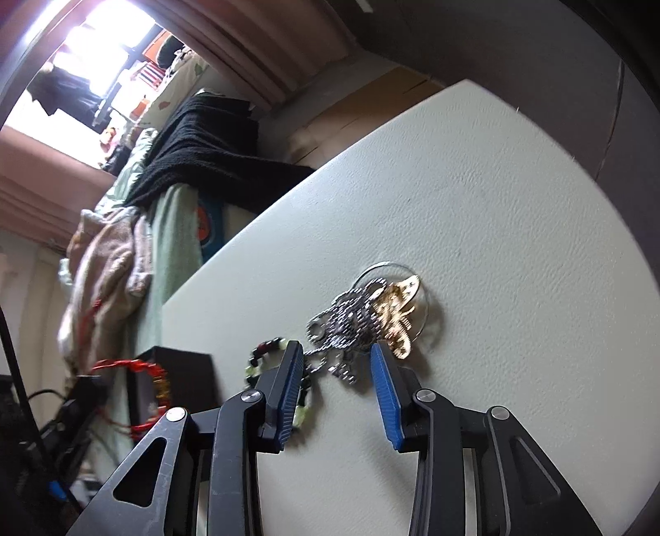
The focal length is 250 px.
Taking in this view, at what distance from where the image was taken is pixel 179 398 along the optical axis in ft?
0.513

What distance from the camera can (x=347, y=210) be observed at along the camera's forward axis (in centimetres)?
16.7

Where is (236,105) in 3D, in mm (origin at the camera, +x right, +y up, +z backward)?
(-403, 746, -816)

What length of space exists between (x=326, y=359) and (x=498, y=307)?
10.0 centimetres

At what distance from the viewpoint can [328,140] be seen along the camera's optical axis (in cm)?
88.4

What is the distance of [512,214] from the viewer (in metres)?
0.107

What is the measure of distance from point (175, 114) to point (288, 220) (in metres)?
1.091

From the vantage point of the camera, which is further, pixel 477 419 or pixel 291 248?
pixel 291 248

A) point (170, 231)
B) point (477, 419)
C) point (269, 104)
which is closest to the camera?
point (477, 419)

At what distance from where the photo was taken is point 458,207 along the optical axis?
0.412 feet

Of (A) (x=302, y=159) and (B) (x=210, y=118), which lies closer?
(B) (x=210, y=118)

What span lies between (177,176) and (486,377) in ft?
2.113

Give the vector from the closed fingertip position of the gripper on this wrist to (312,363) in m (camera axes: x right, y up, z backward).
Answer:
(-0.014, -0.013, -0.021)

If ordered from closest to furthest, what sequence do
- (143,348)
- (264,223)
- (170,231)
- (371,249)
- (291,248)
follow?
(371,249) → (291,248) → (264,223) → (143,348) → (170,231)

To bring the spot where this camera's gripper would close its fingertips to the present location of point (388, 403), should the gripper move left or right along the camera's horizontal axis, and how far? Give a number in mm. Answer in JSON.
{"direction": "right", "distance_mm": 18}

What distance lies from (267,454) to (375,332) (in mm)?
121

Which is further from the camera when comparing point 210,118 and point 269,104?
point 269,104

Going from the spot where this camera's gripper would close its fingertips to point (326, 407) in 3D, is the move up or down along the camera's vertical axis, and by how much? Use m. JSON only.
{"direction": "down", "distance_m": 0.037}

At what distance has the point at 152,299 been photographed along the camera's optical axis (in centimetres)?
34.0

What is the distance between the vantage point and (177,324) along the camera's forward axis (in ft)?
0.830

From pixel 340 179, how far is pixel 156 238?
416 millimetres

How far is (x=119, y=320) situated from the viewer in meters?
0.346

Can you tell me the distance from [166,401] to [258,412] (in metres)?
0.131

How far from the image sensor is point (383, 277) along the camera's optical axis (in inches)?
5.54

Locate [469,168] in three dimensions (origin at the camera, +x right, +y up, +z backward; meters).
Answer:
(0.081, 0.069, -0.126)

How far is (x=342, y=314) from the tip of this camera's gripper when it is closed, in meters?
0.023

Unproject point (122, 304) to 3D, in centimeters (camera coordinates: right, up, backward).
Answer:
(-38.1, -3.7, -34.3)
